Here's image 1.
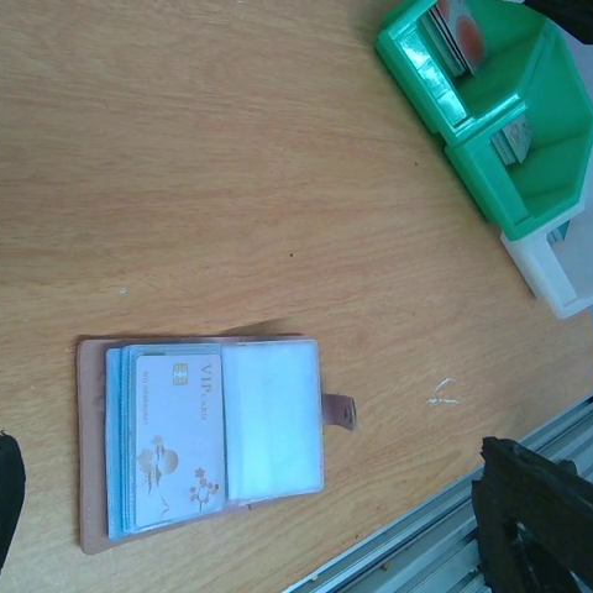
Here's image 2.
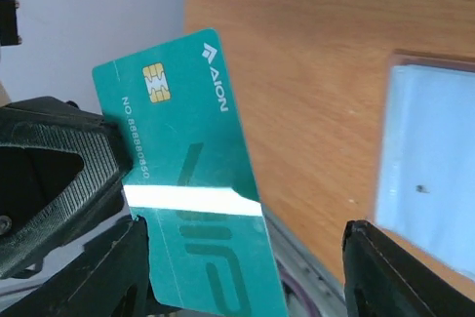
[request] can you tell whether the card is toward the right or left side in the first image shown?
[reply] left
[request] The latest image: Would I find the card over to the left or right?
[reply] left
